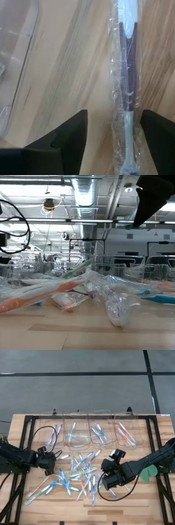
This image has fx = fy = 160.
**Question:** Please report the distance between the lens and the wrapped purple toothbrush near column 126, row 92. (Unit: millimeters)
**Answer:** 100 mm

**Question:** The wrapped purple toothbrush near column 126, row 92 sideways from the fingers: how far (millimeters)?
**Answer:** 4 mm right

